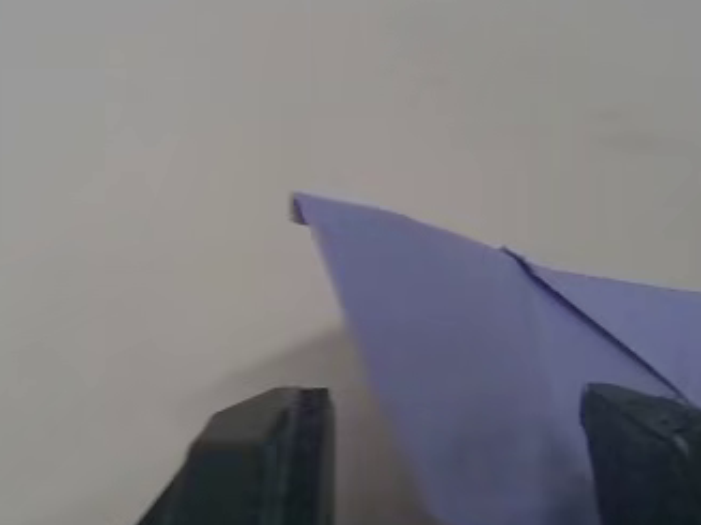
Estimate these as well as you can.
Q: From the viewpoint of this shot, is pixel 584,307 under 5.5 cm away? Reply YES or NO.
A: NO
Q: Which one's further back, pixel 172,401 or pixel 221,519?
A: pixel 172,401
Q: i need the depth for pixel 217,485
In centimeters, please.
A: 6.8 cm
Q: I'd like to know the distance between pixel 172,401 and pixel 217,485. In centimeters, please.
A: 4.7 cm
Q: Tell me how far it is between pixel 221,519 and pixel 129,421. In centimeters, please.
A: 5.0 cm
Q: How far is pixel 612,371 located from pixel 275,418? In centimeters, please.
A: 6.4 cm
